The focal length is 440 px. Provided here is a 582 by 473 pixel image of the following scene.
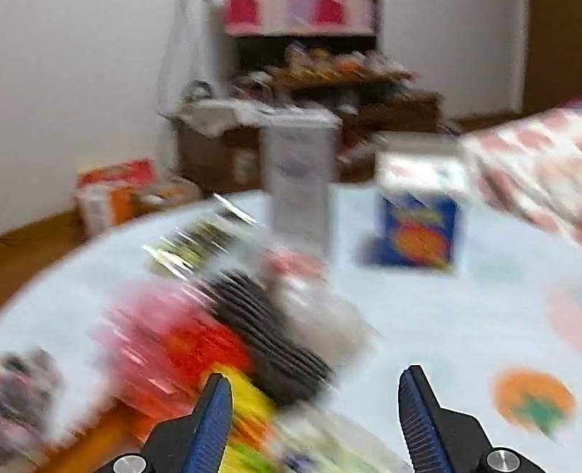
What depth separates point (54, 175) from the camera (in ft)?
6.20

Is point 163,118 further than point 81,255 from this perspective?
Yes

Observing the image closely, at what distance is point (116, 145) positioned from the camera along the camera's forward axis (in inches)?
79.51

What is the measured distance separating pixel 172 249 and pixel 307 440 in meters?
0.24

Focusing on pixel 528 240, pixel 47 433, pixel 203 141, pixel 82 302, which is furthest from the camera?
pixel 203 141

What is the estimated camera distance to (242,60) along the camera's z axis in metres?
2.06

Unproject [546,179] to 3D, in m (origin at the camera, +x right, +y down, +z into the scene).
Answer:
(0.528, -0.127, 0.809)

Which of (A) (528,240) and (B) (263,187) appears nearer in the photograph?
(A) (528,240)

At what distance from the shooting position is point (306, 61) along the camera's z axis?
80.34 inches

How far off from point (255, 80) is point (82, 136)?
85.7 centimetres

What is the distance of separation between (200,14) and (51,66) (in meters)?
0.77

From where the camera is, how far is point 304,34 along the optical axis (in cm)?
217.0

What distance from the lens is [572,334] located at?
281mm

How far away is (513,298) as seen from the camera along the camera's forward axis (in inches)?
13.00

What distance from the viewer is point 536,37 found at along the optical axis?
3463 millimetres

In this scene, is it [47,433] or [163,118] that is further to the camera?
[163,118]

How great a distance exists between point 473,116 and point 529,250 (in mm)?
3616

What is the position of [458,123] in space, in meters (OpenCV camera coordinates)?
(1.389, -0.965, 3.446)

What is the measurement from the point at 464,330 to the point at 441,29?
3.30m

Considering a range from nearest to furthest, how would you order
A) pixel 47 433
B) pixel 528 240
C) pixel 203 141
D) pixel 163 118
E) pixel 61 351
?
pixel 47 433, pixel 61 351, pixel 528 240, pixel 203 141, pixel 163 118

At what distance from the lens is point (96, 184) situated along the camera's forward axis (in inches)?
70.41

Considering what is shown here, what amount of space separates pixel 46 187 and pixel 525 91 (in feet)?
13.55

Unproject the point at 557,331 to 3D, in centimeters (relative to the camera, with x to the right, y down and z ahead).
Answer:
(20.2, 6.9, 28.7)
